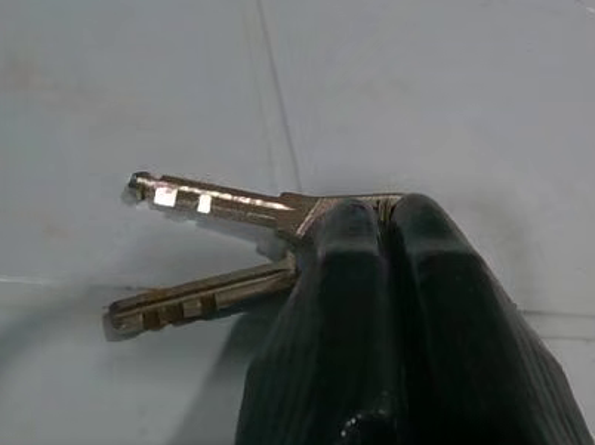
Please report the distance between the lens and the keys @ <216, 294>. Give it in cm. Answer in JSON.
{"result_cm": 10.4}
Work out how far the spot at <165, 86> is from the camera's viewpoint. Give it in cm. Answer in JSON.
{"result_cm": 12.7}
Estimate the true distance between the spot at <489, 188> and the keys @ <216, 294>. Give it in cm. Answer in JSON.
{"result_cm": 6.6}
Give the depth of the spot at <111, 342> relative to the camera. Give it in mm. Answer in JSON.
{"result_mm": 97}
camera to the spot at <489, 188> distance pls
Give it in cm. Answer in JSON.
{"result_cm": 13.2}
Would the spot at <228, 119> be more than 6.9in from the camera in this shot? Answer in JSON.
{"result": false}
